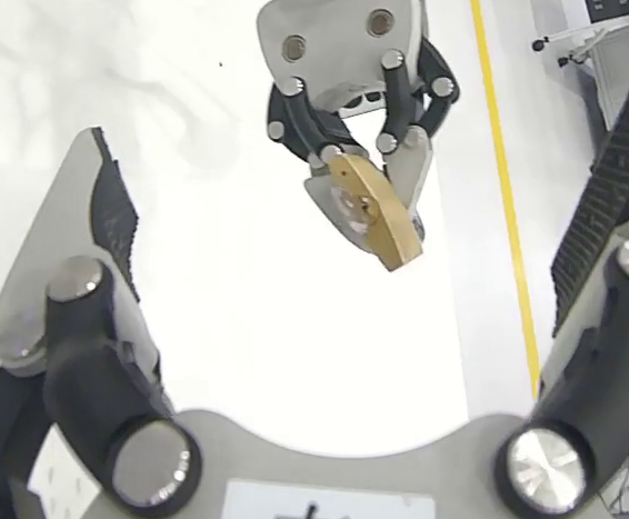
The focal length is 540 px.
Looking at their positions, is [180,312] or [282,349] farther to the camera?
[282,349]

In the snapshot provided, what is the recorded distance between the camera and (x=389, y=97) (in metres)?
0.203

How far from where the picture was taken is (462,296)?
79.77 inches

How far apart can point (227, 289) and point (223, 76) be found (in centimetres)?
17.9

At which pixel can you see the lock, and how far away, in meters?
(381, 217), 0.203 meters

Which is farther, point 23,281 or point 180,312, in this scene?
point 180,312

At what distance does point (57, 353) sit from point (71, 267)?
1.4 centimetres

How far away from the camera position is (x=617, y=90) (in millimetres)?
3147

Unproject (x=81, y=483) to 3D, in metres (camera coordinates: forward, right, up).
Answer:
(0.354, -0.138, -0.132)

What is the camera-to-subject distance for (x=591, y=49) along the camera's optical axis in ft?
10.566

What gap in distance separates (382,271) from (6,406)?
1.590ft

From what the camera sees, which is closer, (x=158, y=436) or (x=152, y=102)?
(x=158, y=436)

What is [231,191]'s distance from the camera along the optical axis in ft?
1.442

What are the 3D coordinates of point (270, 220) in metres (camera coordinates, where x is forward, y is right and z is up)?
(0.465, -0.035, 0.032)

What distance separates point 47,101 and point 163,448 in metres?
0.349

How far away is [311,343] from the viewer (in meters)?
0.486

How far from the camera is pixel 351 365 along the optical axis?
51.4 centimetres

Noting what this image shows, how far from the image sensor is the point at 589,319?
0.267 feet
